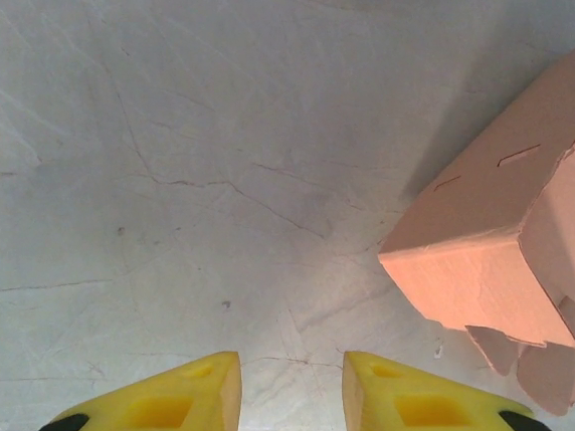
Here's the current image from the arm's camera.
The real-world distance between the surface at (121, 300) and the surface at (300, 196) is approximately 0.101 m.
The depth of the surface at (121, 300) is 0.178 m.
From the viewpoint of this photo, the surface at (273, 376) is 0.202 m away.
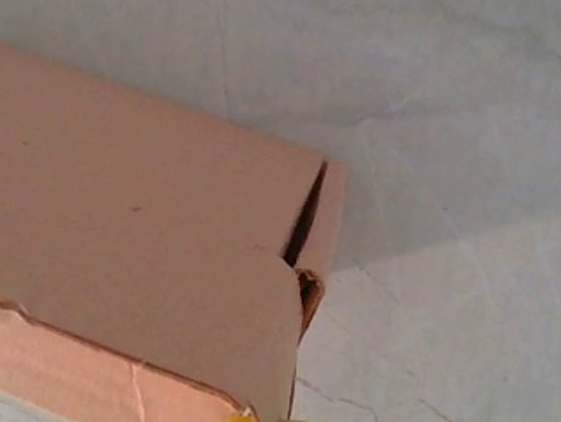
The real-world distance between the surface at (422, 249) and the surface at (270, 225) is approximately 0.092 m.
The depth of the surface at (397, 306) is 0.215 m.
From the viewpoint of this photo, the surface at (270, 225) is 0.132 m away.
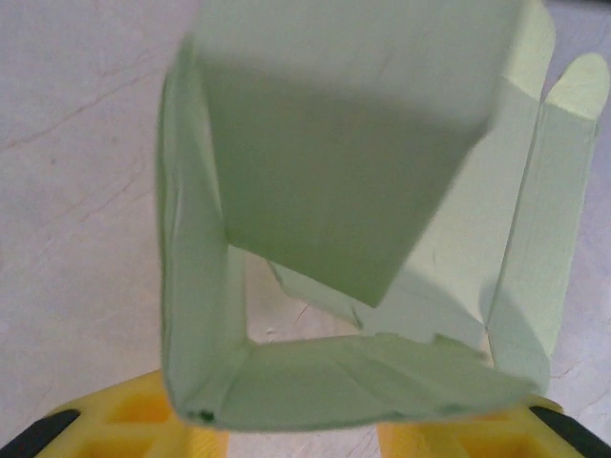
The real-world distance between the surface at (493, 183) and the surface at (97, 220) is approximately 0.204 m.
The depth of the surface at (107, 203) is 0.131 m.
From the viewpoint of this photo, the surface at (41, 352) is 0.116 m away.
